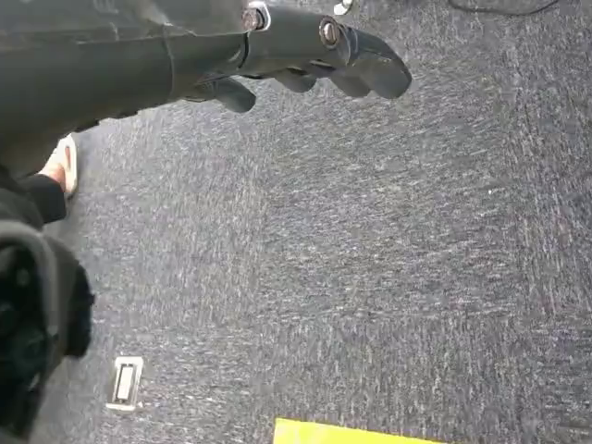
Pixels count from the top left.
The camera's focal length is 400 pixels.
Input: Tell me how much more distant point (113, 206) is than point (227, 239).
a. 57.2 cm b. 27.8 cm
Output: b
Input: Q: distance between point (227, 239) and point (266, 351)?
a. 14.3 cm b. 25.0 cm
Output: b
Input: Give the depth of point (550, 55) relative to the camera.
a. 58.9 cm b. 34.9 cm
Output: a
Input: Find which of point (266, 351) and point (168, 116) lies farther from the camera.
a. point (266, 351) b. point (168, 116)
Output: b
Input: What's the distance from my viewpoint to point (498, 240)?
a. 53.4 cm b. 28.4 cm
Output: a
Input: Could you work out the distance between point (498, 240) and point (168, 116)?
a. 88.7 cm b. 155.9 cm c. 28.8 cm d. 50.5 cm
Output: a
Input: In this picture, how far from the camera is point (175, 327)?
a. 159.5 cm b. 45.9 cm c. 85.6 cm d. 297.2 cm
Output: c
